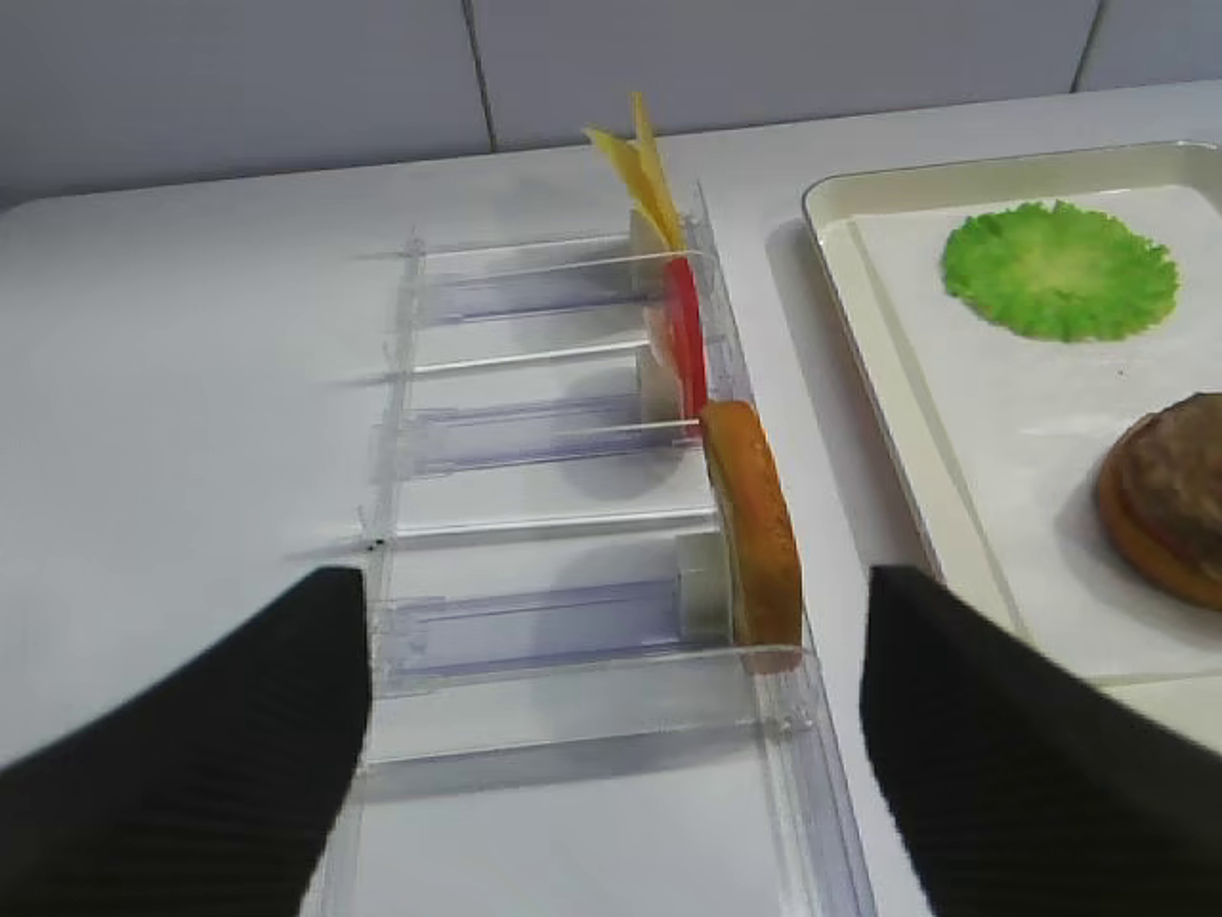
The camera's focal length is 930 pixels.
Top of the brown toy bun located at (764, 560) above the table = 100mm.
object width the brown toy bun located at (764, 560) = 21mm.
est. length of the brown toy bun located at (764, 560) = 84mm.
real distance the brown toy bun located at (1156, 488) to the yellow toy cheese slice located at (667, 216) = 252mm.
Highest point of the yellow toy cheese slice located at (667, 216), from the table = 76mm.
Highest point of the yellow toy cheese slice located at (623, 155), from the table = 78mm.
